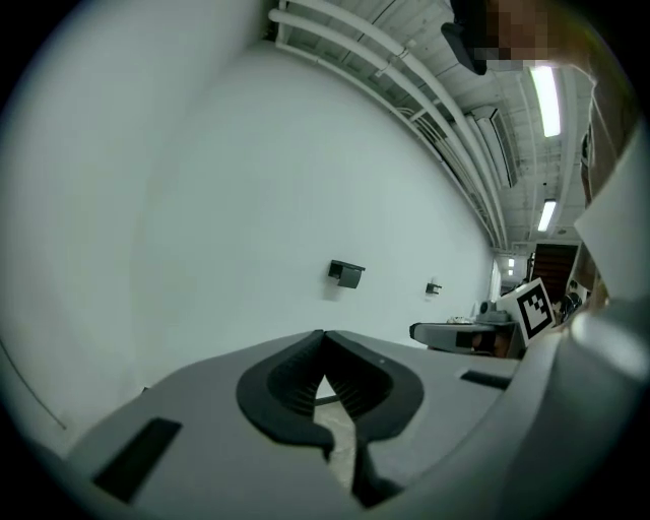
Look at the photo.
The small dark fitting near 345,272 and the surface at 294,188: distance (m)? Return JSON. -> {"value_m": 0.537}
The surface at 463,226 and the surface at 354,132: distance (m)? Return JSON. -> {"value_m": 2.157}
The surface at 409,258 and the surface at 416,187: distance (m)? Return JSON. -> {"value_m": 0.688}
